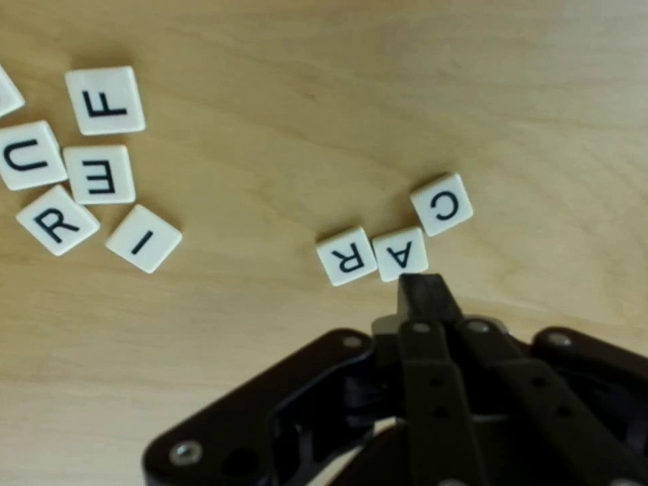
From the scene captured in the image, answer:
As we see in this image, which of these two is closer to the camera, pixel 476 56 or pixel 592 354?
pixel 592 354

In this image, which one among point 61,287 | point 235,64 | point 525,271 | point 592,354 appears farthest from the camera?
point 525,271

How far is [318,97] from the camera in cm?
16.0

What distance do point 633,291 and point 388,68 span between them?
0.147 metres

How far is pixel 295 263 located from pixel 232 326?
0.037 metres

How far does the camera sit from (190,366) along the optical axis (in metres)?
0.201

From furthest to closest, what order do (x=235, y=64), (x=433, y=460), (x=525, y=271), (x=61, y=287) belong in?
(x=525, y=271), (x=61, y=287), (x=235, y=64), (x=433, y=460)

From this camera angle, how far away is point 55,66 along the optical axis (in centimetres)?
14.7

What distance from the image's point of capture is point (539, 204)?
18.7cm

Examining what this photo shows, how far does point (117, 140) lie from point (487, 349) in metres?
0.126

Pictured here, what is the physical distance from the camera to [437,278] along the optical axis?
0.161m

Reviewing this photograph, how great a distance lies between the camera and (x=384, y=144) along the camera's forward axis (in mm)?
169

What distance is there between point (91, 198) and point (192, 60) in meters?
0.054

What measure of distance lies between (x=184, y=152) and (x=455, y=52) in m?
0.093

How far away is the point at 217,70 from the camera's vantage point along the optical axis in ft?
0.501

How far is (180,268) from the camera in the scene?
0.592 feet

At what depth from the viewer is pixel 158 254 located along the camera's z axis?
0.563ft

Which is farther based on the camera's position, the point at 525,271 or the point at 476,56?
the point at 525,271

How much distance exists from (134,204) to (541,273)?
158 mm

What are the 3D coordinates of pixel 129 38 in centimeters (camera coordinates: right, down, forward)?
(-5.6, -6.0, 14.6)

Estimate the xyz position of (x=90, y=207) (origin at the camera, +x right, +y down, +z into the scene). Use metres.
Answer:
(-0.077, -0.012, 0.166)

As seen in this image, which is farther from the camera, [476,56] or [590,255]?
[590,255]

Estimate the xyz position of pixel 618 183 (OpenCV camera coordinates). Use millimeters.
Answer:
(113, -23, 188)
